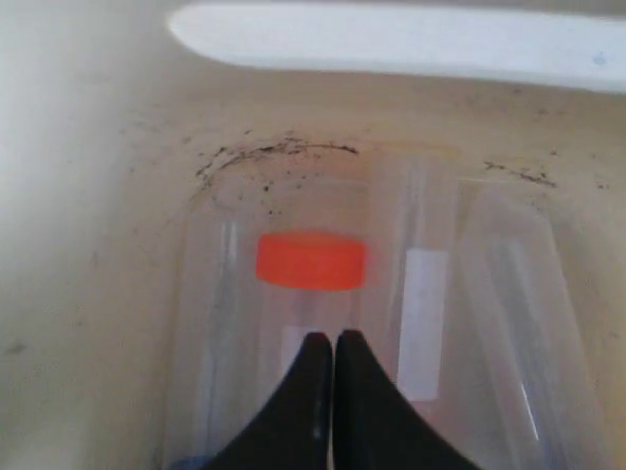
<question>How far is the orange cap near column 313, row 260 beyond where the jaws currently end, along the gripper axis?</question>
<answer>1.7in along the approach axis.</answer>
